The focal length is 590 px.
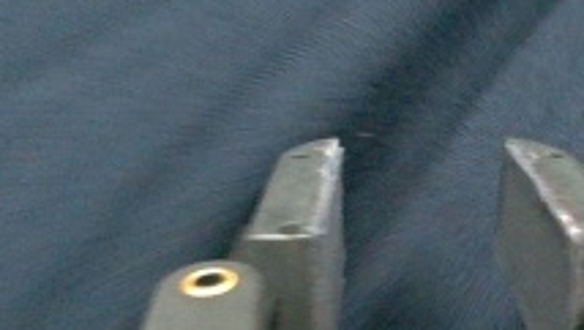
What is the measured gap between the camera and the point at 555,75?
170mm

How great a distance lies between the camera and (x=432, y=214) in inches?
5.61

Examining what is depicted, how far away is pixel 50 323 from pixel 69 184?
33 mm

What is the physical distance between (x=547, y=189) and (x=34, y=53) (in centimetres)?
13.4

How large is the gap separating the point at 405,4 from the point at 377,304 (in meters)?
0.09

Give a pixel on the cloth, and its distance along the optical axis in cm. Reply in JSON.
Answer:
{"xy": [85, 66], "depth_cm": 16.5}

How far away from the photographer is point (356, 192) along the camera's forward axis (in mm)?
144

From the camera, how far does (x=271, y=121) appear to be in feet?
0.50

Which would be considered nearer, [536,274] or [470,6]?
[536,274]

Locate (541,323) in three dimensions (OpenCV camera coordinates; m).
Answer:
(0.039, 0.025, 0.086)

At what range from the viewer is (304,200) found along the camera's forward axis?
9.1 cm

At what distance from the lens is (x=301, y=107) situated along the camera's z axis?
15.4 cm

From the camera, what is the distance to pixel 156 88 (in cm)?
15.9

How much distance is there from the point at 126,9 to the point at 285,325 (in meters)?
0.12

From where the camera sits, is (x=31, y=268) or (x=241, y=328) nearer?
(x=241, y=328)

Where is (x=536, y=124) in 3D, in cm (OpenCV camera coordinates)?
(6.8, -1.2, 15.8)

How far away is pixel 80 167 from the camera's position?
143 mm

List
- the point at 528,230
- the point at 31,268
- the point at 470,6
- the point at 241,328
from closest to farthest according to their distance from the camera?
the point at 241,328 → the point at 528,230 → the point at 31,268 → the point at 470,6
